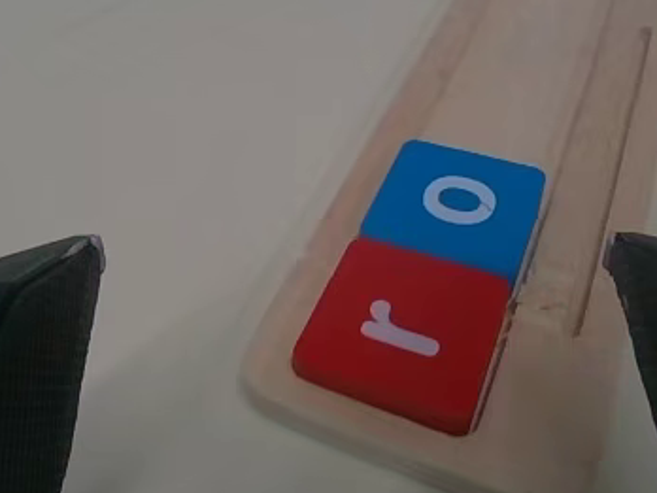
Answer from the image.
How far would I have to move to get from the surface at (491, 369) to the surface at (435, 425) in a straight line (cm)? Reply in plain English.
approx 1.5 centimetres
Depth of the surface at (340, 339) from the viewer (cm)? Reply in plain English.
The camera is 13.4 centimetres from the surface at (340, 339).
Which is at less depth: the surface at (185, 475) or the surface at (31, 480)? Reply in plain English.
Going with the surface at (31, 480).
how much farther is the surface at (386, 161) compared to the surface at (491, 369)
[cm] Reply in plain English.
4.6 centimetres, approximately.
